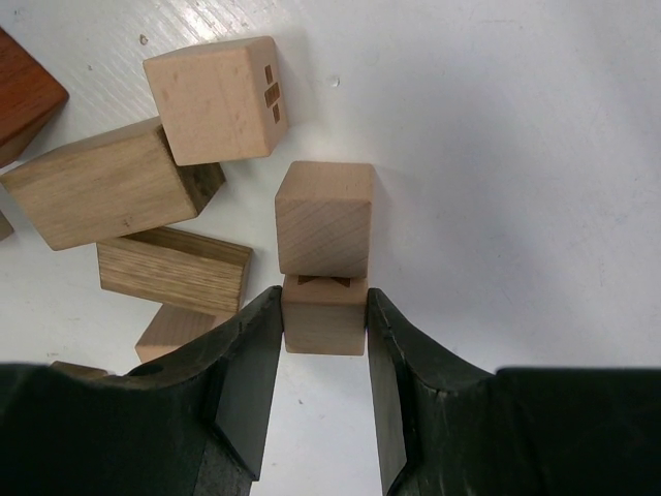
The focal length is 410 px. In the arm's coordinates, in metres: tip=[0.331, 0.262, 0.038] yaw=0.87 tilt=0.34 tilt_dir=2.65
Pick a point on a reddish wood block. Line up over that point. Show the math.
Reddish wood block: pixel (23, 95)
Where the gripper would land: (324, 296)
Gap right in the image ≈ -0.101 m
Gap up in the image ≈ 0.068 m
Image right, in the arm's axes = (cos(yaw), sin(yaw)) = (cos(0.87), sin(0.87)) = (0.645, 0.764)
Image up, in the arm's axes = (-sin(yaw), cos(yaw)) = (-0.764, 0.645)
Move = gap right × image right + gap up × image up = -0.101 × (0.645, 0.764) + 0.068 × (-0.764, 0.645) = (-0.117, -0.033) m
Goal = tip + move = (0.331, 0.262) + (-0.117, -0.033) = (0.214, 0.229) m
Distance to move = √((-0.117)² + (-0.033)²) = 0.122 m
Lined up before the move (within 0.02 m)? 0.122 ≥ 0.02, so no
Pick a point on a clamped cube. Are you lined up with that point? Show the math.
Clamped cube: pixel (322, 321)
Where the gripper would land: (324, 296)
Gap right in the image ≈ 0.000 m
Gap up in the image ≈ -0.005 m
Image right, in the arm's axes = (cos(yaw), sin(yaw)) = (cos(0.87), sin(0.87)) = (0.645, 0.764)
Image up, in the arm's axes = (-sin(yaw), cos(yaw)) = (-0.764, 0.645)
Move = gap right × image right + gap up × image up = 0.000 × (0.645, 0.764) + (-0.005) × (-0.764, 0.645) = (0.004, -0.003) m
Goal = tip + move = (0.331, 0.262) + (0.004, -0.003) = (0.335, 0.259) m
Distance to move = √(0.004² + (-0.003)²) = 0.005 m
Lined up (within 0.02 m)? 0.005 < 0.02, so yes
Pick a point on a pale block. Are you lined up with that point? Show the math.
Pale block: pixel (178, 329)
Where the gripper would land: (324, 296)
Gap right in the image ≈ -0.064 m
Gap up in the image ≈ -0.025 m
Image right, in the arm's axes = (cos(yaw), sin(yaw)) = (cos(0.87), sin(0.87)) = (0.645, 0.764)
Image up, in the arm's axes = (-sin(yaw), cos(yaw)) = (-0.764, 0.645)
Move = gap right × image right + gap up × image up = -0.064 × (0.645, 0.764) + (-0.025) × (-0.764, 0.645) = (-0.022, -0.065) m
Goal = tip + move = (0.331, 0.262) + (-0.022, -0.065) = (0.309, 0.197) m
Distance to move = √((-0.022)² + (-0.065)²) = 0.069 m
Lined up (within 0.02 m)? 0.069 ≥ 0.02, so no
